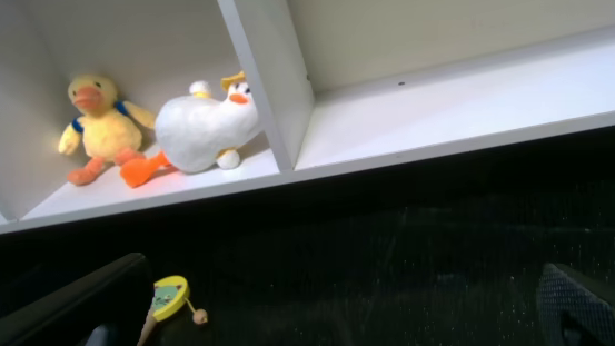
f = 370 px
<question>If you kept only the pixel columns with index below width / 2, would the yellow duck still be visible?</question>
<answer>Yes</answer>
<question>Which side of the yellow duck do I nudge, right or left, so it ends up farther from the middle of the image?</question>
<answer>Right</answer>
